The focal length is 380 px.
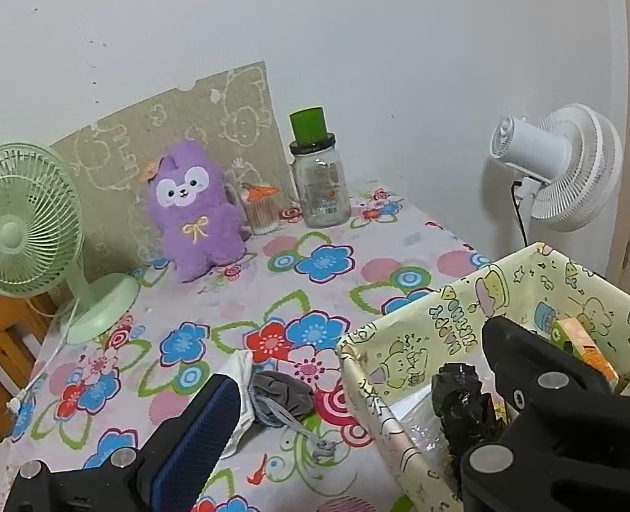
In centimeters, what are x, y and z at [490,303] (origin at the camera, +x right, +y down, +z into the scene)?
(13.7, 3.7, 27.4)

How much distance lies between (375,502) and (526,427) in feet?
0.737

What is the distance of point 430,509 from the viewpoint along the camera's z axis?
0.153 metres

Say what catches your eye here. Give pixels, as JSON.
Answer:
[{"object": "mint-green desk fan", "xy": [24, 230]}]

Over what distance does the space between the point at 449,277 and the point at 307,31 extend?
0.491m

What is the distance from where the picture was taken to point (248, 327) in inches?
17.40

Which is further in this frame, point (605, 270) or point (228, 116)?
point (605, 270)

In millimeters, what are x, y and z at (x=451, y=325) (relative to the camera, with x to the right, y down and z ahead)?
(101, 52, 268)

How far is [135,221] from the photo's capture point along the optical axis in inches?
25.59

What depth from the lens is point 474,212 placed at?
0.864 meters

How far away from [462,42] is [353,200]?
0.420 metres

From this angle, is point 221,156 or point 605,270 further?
point 605,270

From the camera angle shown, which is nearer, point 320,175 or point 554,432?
point 554,432

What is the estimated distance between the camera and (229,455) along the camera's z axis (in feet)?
0.956

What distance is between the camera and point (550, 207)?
2.159 ft

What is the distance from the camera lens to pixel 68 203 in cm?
42.2

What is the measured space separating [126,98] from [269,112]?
26.1 cm

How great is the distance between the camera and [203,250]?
56.4cm
